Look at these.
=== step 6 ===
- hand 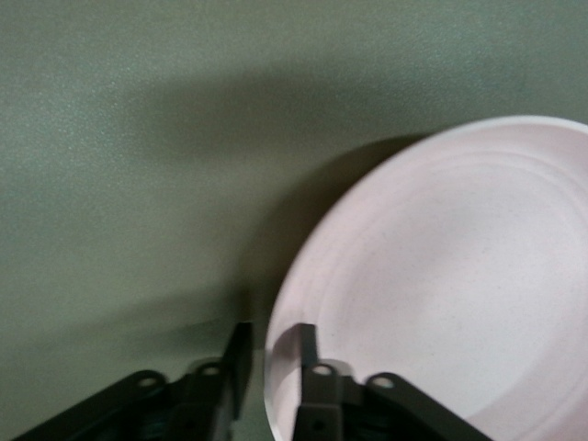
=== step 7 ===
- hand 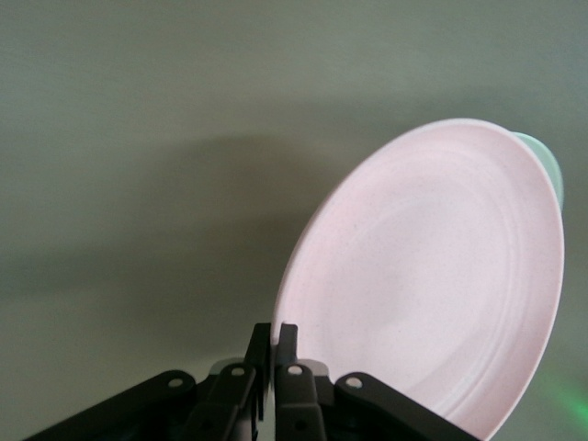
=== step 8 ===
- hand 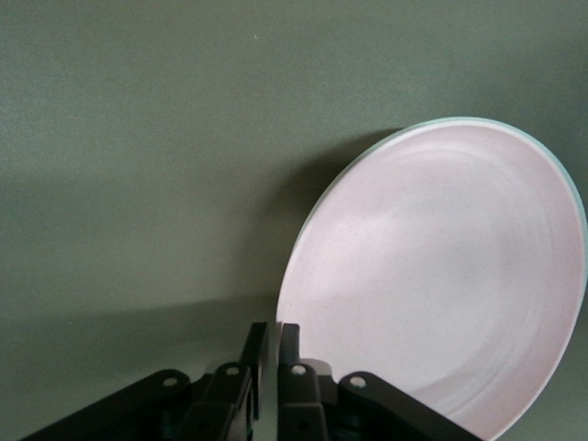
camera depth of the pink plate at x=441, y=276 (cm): 20
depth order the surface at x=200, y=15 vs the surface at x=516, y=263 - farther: surface at x=516, y=263
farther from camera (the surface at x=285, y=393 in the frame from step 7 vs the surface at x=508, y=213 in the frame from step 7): surface at x=508, y=213 in the frame from step 7
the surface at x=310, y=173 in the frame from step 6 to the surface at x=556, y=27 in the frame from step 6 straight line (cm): 12
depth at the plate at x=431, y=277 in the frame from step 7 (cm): 20
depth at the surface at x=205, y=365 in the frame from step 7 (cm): 34
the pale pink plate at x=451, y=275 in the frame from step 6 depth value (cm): 16
